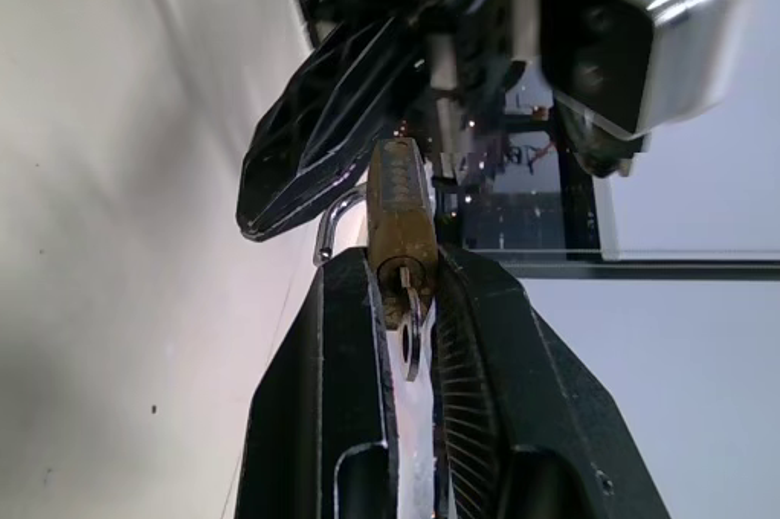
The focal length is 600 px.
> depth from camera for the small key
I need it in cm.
9.6
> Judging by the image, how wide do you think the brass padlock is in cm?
1.1
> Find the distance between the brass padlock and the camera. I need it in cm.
9.7
